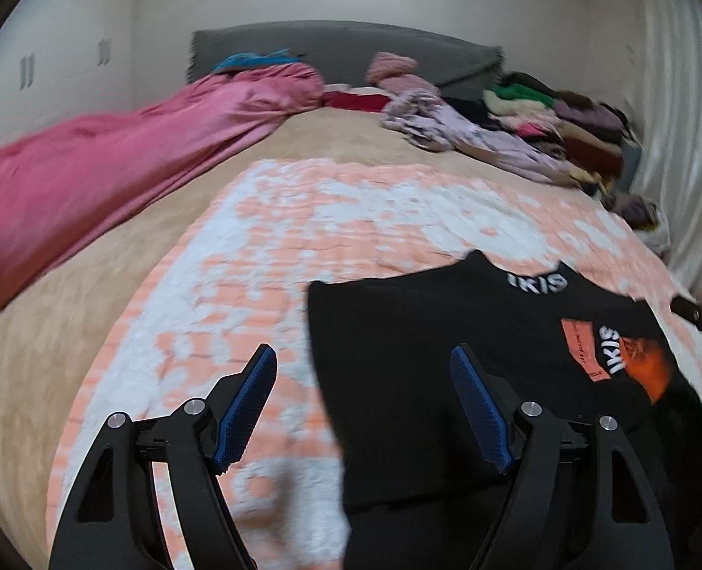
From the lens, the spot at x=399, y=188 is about 45 cm away.
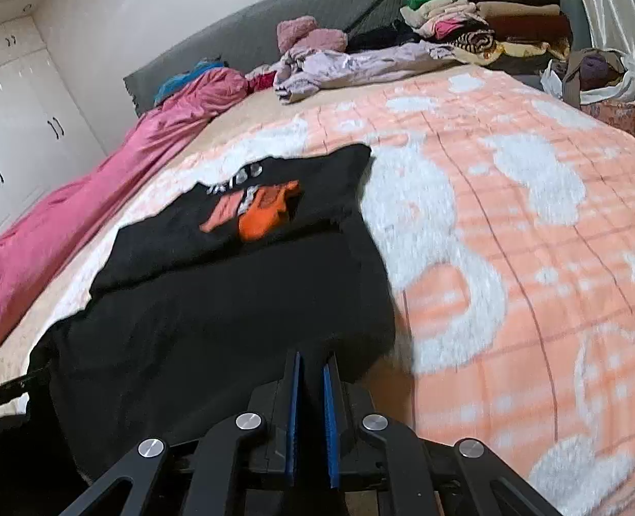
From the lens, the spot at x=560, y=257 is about 17 cm away.
